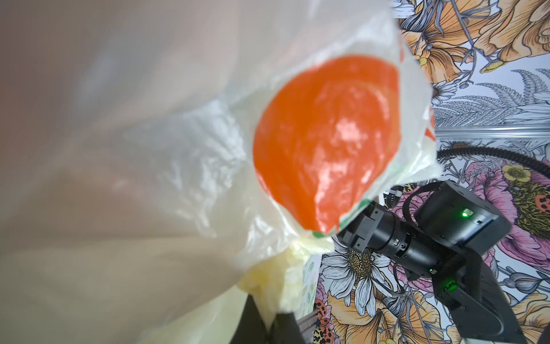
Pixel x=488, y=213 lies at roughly 21 cm from the camera.
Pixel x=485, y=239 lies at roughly 22 cm from the camera.
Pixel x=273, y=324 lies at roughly 6 cm from the camera.
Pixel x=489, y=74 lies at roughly 53 cm from the camera.
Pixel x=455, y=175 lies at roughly 71 cm from the camera.
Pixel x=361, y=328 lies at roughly 69 cm from the camera.
